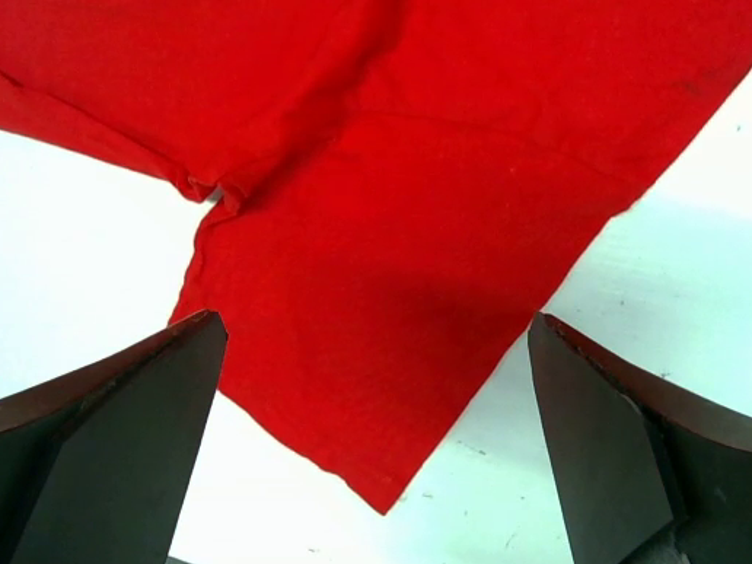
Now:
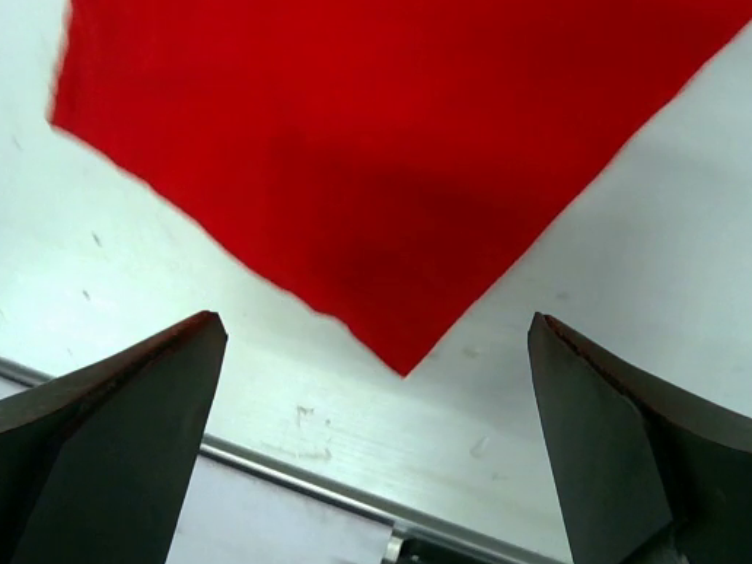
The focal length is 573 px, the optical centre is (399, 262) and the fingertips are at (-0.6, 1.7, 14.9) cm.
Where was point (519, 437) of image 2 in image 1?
out of view
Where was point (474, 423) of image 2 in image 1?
[436, 553]
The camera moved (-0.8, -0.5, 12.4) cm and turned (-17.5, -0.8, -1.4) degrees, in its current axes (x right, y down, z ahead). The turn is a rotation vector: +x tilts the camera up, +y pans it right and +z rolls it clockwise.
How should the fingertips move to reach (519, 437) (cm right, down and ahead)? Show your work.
Match in image 1: out of view, so can't triangulate
Estimated depth ≈ 22.9 cm
Right of the camera = (x − centre x) × depth / focal length = (519 − 399) × 22.9 / 573 = 4.8 cm
Down from the camera = (y − centre y) × depth / focal length = (437 − 262) × 22.9 / 573 = 7.0 cm
Offset = (right, down, depth) − fingertips = (4.8, 7.0, 22.9) − (-0.6, 1.7, 14.9) = (5.4, 5.3, 8.0) cm
Would the fingertips close on that exact spot? no
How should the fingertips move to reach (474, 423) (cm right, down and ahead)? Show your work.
Match in image 1: (436, 553)
Lens distortion: small
Corrected for the turn = (436, 553) rotated by (17.5, 0.8, 1.4) degrees = (436, 358)
Shift in y = 358 − 423 = -65 px
Pixels from centre = 358 − 262 = 96 px
Depth = (focal length × move down − pixels from centre × move ahead) / shift = (573 × (-0.5) − 96 × 12.4) / (-65) = (-286.5 − 1190.4) / (-65) = -1476.9 / (-65) = 22.7 cm
Right of the camera = (x − centre x) × depth / focal length = (474 − 399) × 22.7 / 573 = 3.0 cm
Down from the camera = (y − centre y) × depth / focal length = (423 − 262) × 22.7 / 573 = 6.4 cm
Offset = (right, down, depth) − fingertips = (3.0, 6.4, 22.7) − (-0.6, 1.7, 14.9) = (3.6, 4.7, 7.8) cm
Would the fingertips close on that exact spot? no
